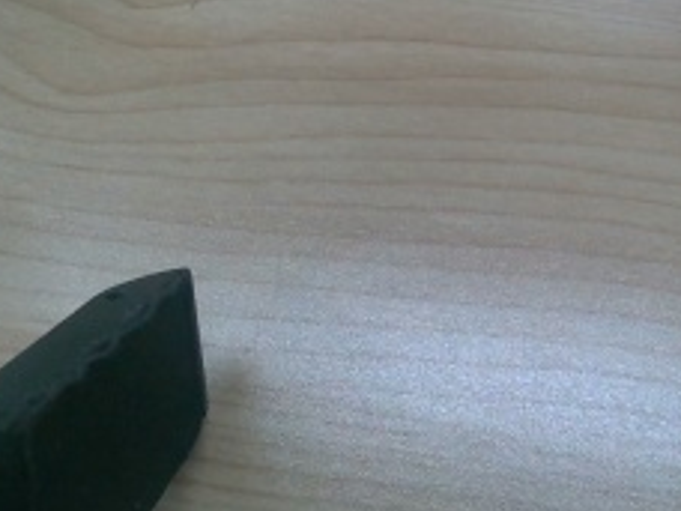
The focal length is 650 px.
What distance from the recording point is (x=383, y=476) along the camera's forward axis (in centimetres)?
9.8

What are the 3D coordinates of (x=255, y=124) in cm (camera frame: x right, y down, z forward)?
(-1.6, -2.5, 13.0)

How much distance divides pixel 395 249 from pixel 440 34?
0.051 meters

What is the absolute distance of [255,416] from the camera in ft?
0.344

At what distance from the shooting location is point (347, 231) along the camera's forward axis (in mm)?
117

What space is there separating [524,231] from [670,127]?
38 mm

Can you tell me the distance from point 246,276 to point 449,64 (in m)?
0.059

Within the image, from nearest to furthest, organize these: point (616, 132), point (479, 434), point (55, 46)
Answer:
point (479, 434) → point (616, 132) → point (55, 46)

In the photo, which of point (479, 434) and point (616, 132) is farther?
point (616, 132)

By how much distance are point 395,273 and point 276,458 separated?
3.6cm

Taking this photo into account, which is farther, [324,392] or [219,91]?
[219,91]

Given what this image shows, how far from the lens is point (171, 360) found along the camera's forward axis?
0.082 meters

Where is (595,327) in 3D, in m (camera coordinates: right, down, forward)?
(0.042, 0.012, 0.103)

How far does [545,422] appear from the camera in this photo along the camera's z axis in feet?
0.320

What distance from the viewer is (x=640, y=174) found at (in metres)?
0.114

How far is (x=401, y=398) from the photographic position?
0.336 feet

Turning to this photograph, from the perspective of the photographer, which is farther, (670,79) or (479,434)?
(670,79)

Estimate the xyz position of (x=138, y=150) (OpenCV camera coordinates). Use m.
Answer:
(-0.037, -0.020, 0.130)

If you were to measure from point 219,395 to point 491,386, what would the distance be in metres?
0.043

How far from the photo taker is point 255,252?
11.8 cm

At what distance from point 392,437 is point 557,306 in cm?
3.5

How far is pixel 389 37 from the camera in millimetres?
136

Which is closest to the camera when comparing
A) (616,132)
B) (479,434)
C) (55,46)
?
(479,434)
